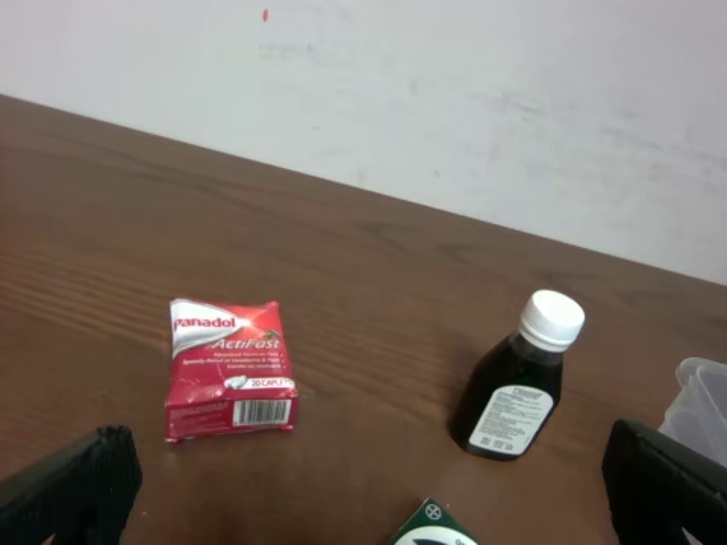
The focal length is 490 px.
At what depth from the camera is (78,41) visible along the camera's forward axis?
22.80 inches

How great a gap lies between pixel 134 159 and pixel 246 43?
0.183m

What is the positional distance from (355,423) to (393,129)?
0.374 meters

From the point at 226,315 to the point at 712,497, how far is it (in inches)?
10.91

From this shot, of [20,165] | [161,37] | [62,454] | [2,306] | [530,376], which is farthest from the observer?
[161,37]

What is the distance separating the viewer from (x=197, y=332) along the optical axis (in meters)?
0.292

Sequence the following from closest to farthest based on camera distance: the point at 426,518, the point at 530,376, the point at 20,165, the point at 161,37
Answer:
the point at 426,518 < the point at 530,376 < the point at 20,165 < the point at 161,37

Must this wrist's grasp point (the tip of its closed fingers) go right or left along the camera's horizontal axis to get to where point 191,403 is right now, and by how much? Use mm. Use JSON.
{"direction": "left", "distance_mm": 89}

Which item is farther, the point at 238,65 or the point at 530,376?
the point at 238,65

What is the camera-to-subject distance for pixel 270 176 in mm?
591

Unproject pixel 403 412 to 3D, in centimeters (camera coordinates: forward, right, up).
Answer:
(32.5, 2.6, -9.2)

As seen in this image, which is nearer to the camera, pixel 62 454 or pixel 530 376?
pixel 62 454

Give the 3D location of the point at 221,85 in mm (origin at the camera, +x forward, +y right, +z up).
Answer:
(579, -168, 221)

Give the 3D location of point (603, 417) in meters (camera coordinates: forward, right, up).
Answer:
(0.364, 0.178, -0.107)

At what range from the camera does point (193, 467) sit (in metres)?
0.261

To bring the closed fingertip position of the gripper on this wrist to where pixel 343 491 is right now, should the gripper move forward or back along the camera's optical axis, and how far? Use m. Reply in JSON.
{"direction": "forward", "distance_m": 0.173}

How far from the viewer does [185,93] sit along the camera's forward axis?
1.937 ft

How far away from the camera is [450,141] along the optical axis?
22.47 inches

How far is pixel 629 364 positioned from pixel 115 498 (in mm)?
440

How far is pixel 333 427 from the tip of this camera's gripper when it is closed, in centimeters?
21.8

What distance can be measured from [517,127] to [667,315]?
257 mm

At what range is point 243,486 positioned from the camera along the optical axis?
257 millimetres

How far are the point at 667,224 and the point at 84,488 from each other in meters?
0.653

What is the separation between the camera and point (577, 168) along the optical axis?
1.853ft

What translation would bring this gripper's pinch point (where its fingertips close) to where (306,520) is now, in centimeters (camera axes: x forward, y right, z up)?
(15.5, -2.8, -9.3)

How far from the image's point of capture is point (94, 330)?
0.326 metres

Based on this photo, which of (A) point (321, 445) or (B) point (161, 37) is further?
(B) point (161, 37)
